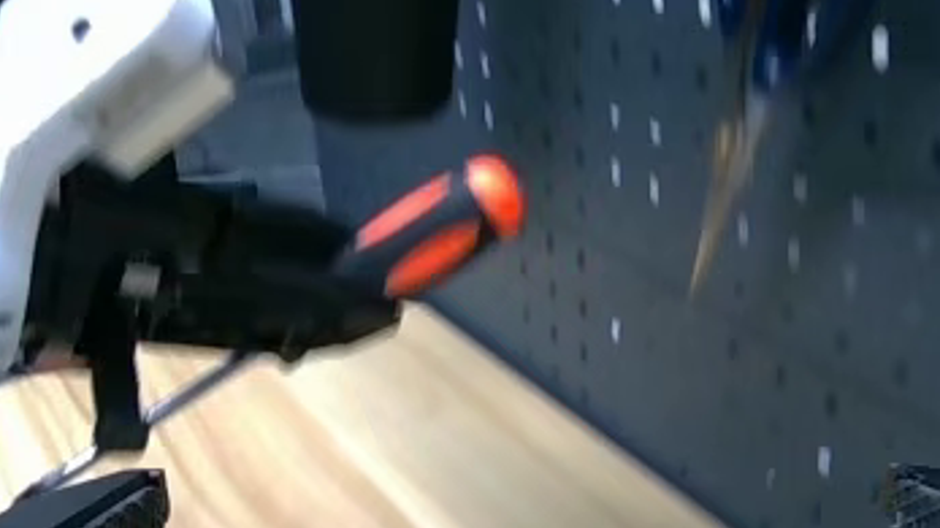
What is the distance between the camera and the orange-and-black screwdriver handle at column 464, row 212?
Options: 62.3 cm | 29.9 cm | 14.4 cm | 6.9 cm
29.9 cm
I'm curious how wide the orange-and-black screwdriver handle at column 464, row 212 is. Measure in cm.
2.6 cm
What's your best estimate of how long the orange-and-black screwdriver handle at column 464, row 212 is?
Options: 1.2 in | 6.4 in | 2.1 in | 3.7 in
2.1 in
